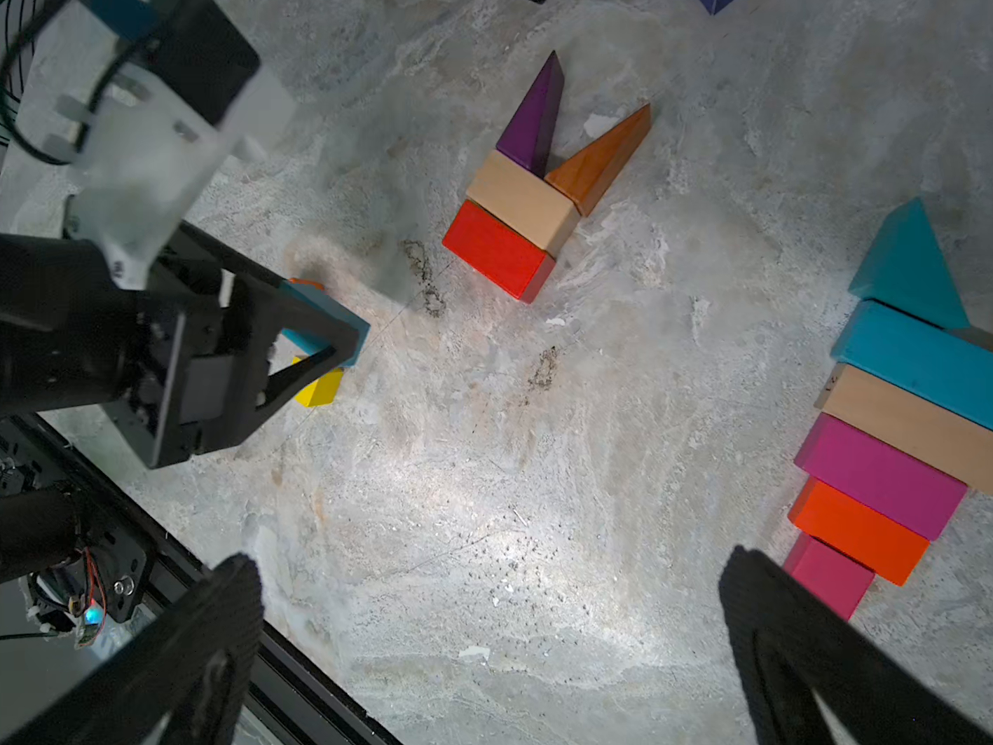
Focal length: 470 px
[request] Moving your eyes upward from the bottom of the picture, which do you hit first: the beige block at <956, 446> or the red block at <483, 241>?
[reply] The beige block
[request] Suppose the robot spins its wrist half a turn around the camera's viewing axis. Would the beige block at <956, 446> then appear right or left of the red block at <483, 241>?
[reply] Left
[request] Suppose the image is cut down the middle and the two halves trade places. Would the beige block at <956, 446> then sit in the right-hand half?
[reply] No
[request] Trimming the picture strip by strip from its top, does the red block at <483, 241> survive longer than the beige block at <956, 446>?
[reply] No
